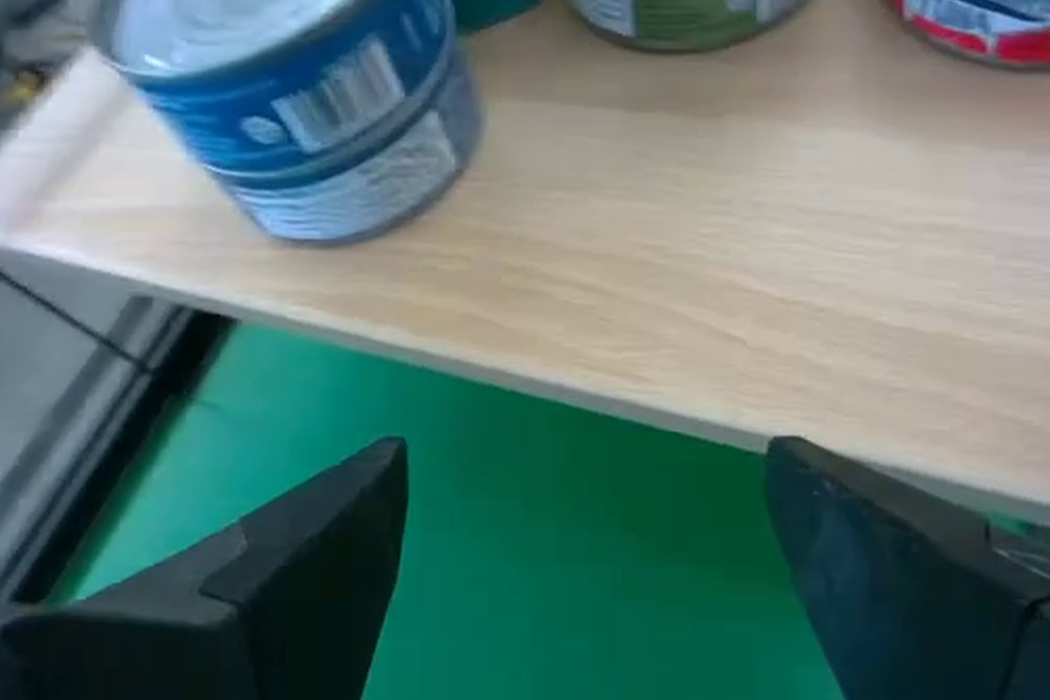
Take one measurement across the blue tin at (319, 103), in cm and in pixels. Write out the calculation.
Actual size ~ 8.4 cm
Endpoints: (145, 103), (474, 103)
Apparent size = 474 - 145 = 329 px
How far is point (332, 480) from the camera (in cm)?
8.6
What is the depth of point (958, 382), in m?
0.144
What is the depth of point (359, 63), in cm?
15.6
